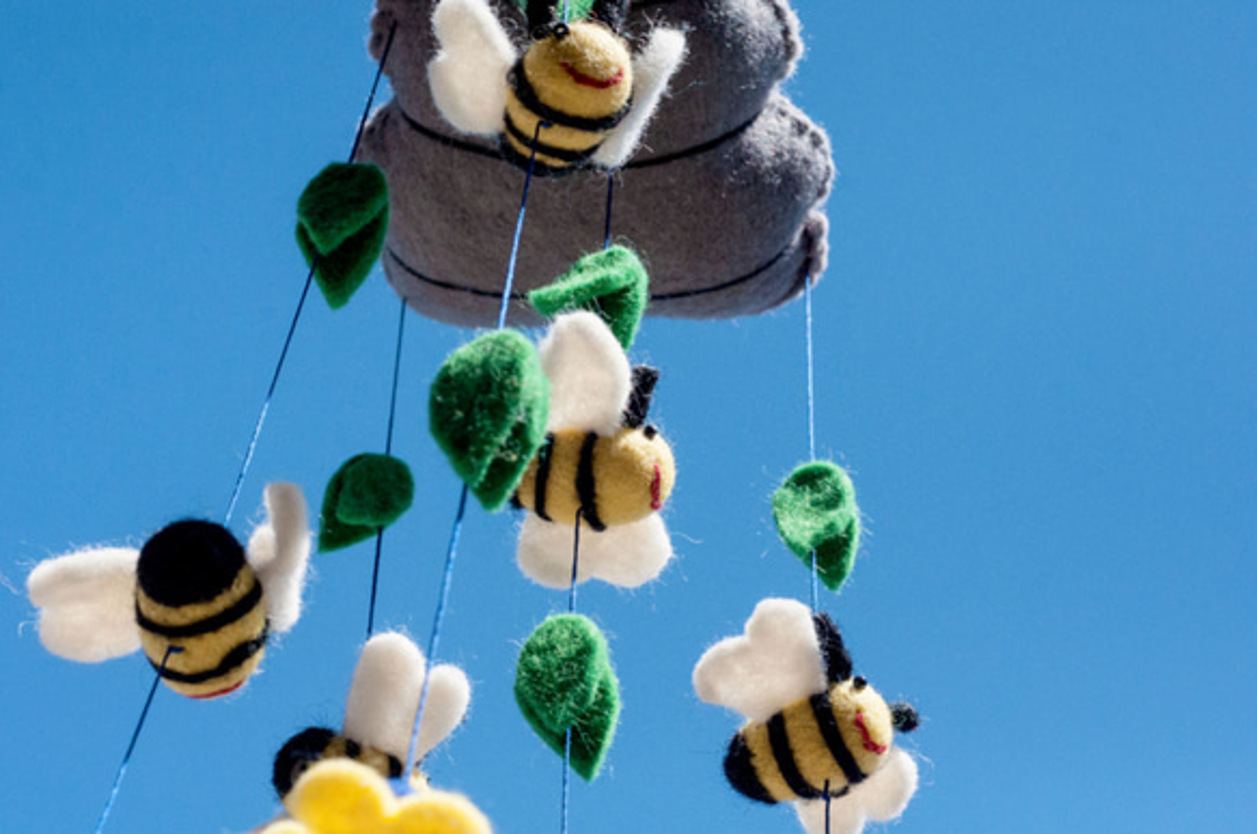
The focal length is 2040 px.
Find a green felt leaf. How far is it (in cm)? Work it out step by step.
Position in the image: (490, 412)
Edges: (486, 507), (499, 330)
Apparent size = sqrt((499 - 486)**2 + (507 - 330)**2) = 177 px
Actual size ~ 4.6 cm
Distance = focal length * actual size / apparent size = 2040 * 4.6 / 177 = 53.0 cm
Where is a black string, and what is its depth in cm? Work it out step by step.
Position in the image: (300, 302)
Edges: (223, 522), (395, 22)
Apparent size = sqrt((395 - 223)**2 + (522 - 22)**2) = 529 px
Actual size ~ 16.0 cm
Distance = focal length * actual size / apparent size = 2040 * 16.0 / 529 = 61.7 cm
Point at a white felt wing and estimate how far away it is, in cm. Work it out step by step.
Position in the image: (281, 554)
Edges: (281, 632), (283, 483)
Apparent size = sqrt((283 - 281)**2 + (632 - 483)**2) = 149 px
Actual size ~ 4.5 cm
Distance = focal length * actual size / apparent size = 2040 * 4.5 / 149 = 61.6 cm
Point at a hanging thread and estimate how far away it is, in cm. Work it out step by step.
Position in the image: (462, 498)
Edges: (410, 770), (540, 123)
Apparent size = sqrt((540 - 410)**2 + (770 - 123)**2) = 660 px
Actual size ~ 17.0 cm
Distance = focal length * actual size / apparent size = 2040 * 17.0 / 660 = 52.5 cm
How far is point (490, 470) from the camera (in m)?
0.54
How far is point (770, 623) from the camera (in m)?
0.70
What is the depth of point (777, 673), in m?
0.69
